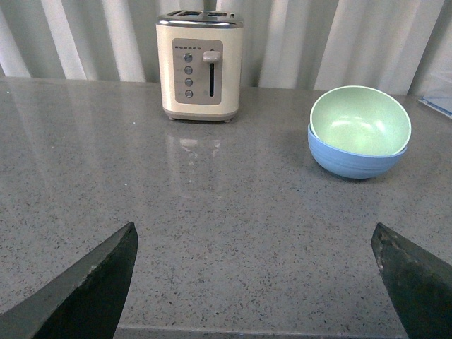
How much further along its pointing direction must the tool tip go to reach the level of the blue bowl seen at x=346, y=164?
[A] 48.8 cm [B] 24.4 cm
[B] 24.4 cm
Give the lateral move that would center the gripper on the blue bowl seen at x=346, y=164.
[A] right 14.8 cm [B] left 14.8 cm
[A] right 14.8 cm
Work out how far the gripper fingertips are from the green bowl seen at x=357, y=119.
[A] 40.0 cm [B] 21.9 cm [C] 72.8 cm
[A] 40.0 cm
